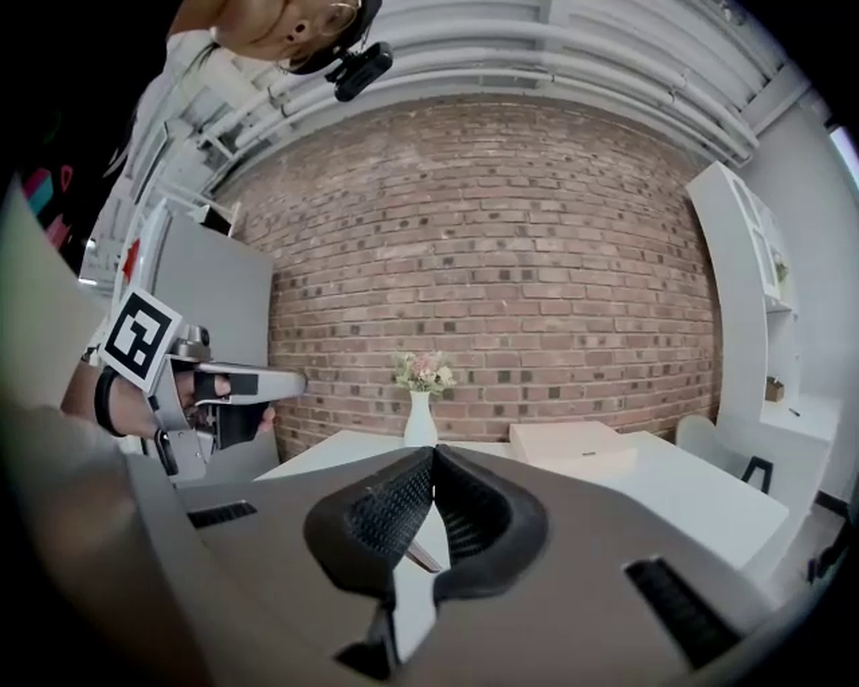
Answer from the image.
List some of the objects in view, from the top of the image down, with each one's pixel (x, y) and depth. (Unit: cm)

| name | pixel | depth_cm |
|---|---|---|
| white vase | [420, 430] | 58.1 |
| beige cardboard box | [585, 450] | 42.7 |

